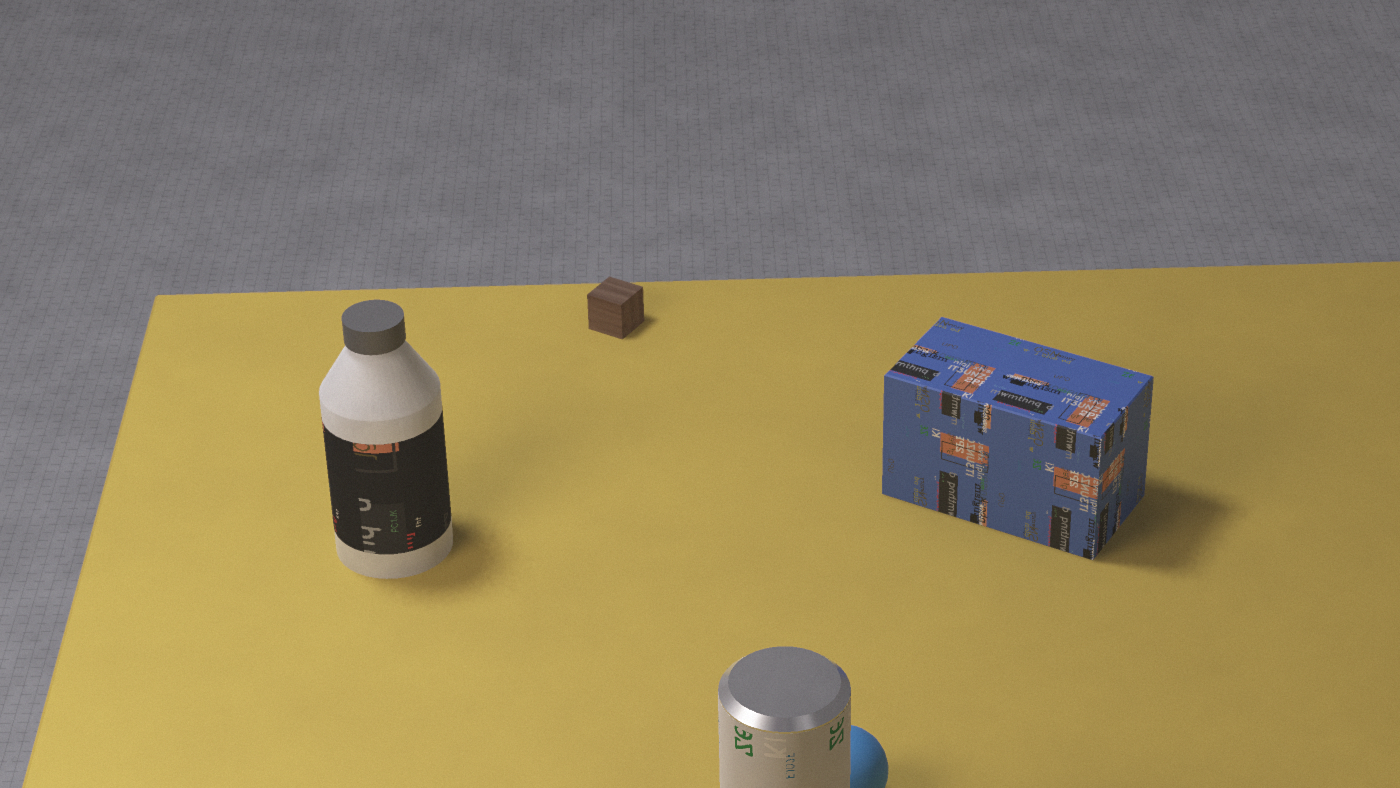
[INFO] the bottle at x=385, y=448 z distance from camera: 1.38 m
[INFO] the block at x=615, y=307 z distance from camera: 1.60 m
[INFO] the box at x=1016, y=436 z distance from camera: 1.41 m
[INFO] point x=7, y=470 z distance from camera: 2.62 m
